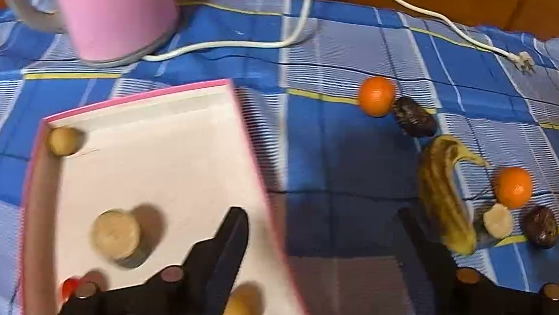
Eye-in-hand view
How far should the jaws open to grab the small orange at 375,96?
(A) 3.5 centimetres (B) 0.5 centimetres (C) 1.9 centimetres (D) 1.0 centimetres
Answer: (A)
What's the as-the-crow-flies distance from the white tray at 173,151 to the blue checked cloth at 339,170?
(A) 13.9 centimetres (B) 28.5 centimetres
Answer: (A)
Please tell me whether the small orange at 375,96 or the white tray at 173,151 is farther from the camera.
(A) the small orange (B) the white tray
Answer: (A)
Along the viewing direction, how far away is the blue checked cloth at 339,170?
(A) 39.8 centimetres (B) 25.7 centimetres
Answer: (B)
